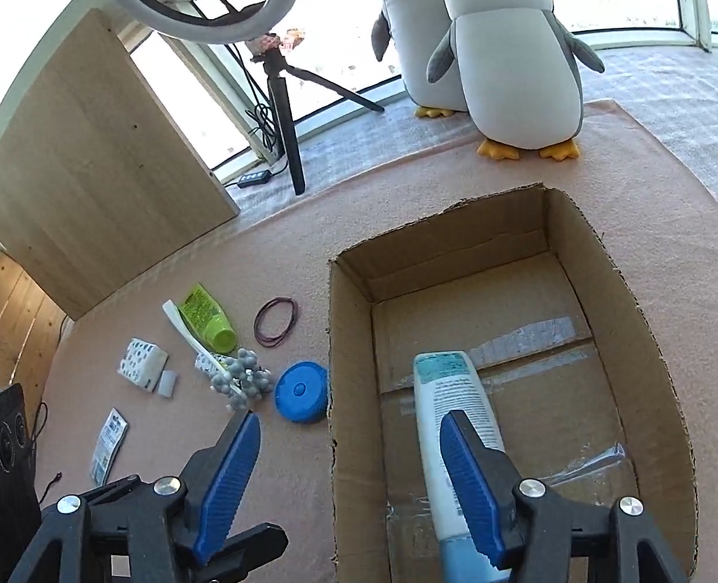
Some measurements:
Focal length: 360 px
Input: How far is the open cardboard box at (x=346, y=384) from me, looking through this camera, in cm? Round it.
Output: 21
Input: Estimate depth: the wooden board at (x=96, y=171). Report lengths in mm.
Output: 428
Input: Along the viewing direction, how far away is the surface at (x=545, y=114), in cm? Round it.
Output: 26
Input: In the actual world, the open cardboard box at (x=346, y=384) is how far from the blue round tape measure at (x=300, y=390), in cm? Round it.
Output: 7
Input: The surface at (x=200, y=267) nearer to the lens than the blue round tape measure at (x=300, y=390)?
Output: No
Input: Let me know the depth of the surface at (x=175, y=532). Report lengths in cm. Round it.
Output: 6
